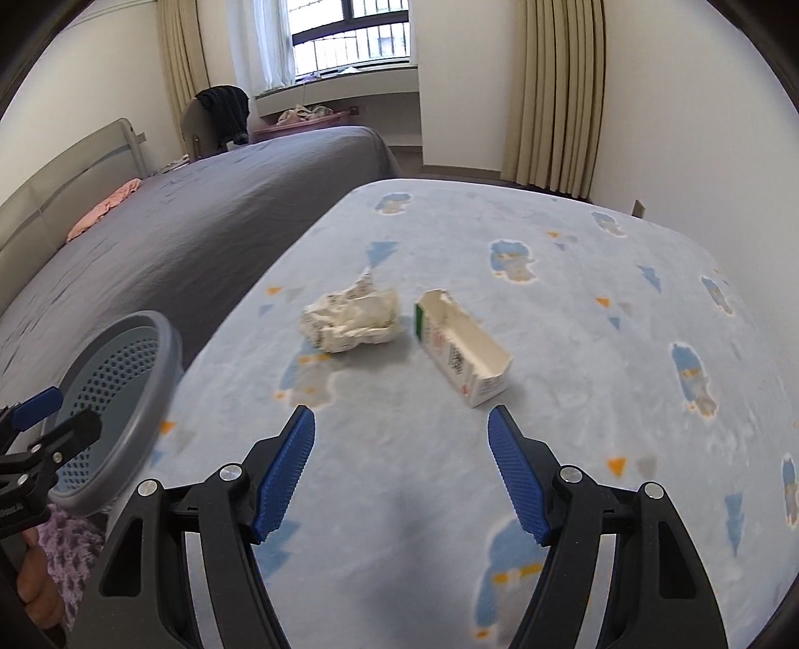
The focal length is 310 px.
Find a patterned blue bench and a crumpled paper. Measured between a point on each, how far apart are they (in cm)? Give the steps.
Patterned blue bench: at (575, 360), depth: about 22.1 cm
Crumpled paper: at (348, 320), depth: about 21.6 cm
Offset across the image: about 18.1 cm
Depth offset = 22.1 - 21.6 = 0.5 cm
Straight-line distance = sqrt(offset across the image^2 + depth offset^2) = sqrt(18.1^2 + 0.5^2) = 18.1 cm
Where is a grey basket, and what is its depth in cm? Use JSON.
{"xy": [165, 360], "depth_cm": 22.3}
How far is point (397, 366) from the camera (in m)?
0.230
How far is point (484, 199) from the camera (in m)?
0.434
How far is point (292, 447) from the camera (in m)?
0.092
